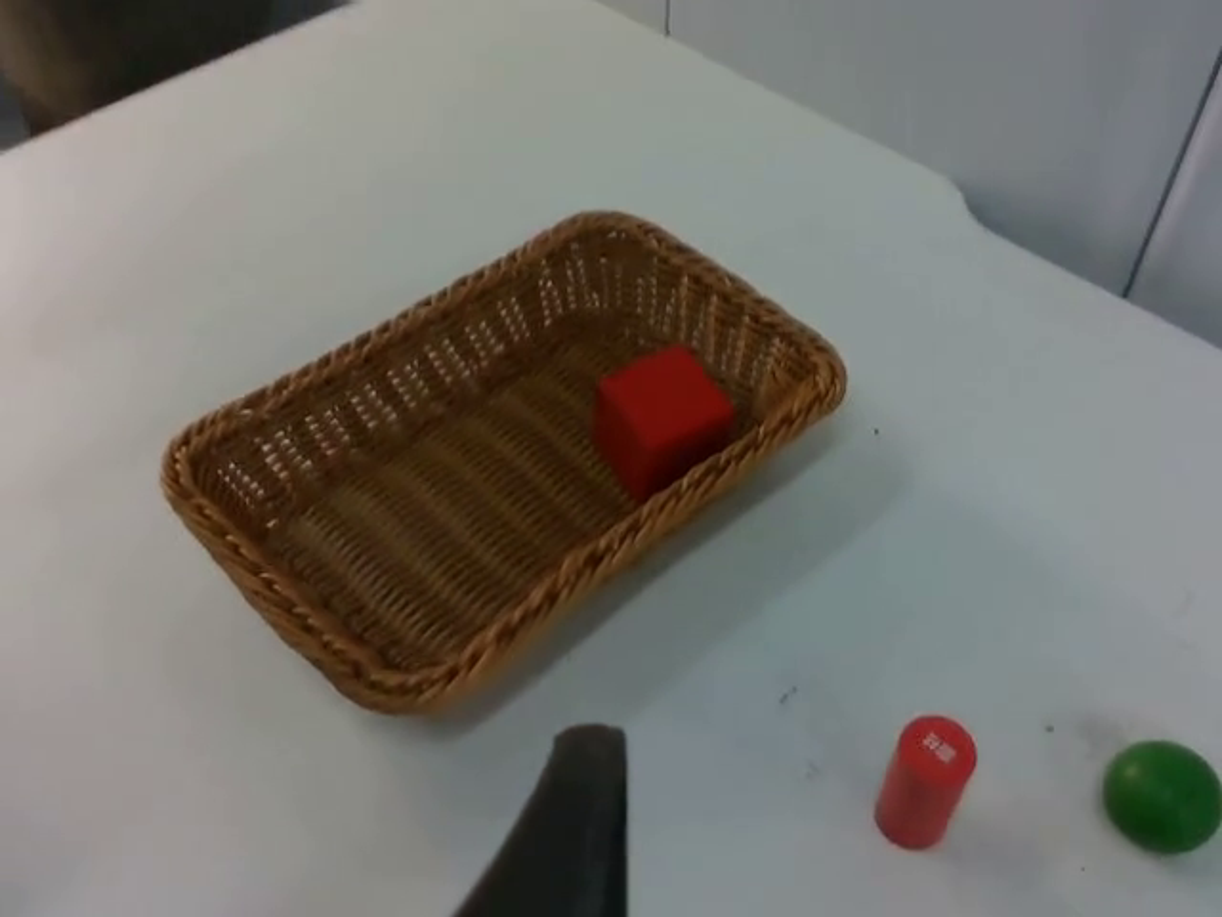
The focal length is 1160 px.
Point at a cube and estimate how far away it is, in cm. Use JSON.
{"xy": [663, 419], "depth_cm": 54.0}
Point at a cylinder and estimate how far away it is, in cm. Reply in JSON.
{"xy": [927, 780], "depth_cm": 42.8}
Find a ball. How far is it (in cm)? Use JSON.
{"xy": [1163, 795], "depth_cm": 45.0}
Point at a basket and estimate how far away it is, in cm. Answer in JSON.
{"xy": [480, 660], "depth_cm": 46.6}
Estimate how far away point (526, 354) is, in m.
0.638
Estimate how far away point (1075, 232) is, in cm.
72.6
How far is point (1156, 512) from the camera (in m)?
0.588
